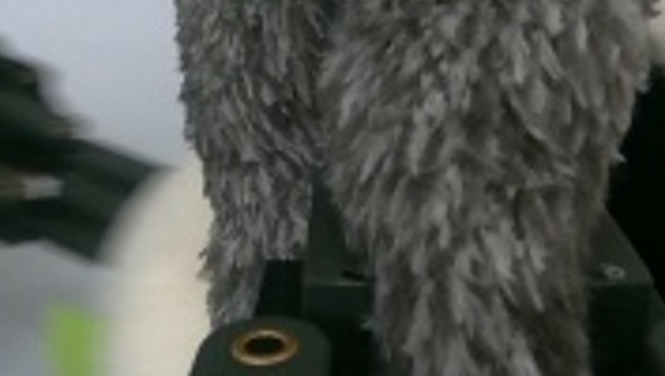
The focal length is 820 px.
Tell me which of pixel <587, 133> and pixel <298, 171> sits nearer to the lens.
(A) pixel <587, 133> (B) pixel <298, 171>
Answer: A
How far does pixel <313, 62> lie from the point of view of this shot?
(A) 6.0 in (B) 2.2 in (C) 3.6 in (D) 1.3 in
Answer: C
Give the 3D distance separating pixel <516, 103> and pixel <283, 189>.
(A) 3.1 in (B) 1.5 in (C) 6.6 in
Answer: B
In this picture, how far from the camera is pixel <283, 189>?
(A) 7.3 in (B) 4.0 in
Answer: B
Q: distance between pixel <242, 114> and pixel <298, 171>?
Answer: 0.4 in
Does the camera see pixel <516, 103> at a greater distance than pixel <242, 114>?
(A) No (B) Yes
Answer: A
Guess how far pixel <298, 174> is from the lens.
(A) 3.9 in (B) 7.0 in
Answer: A
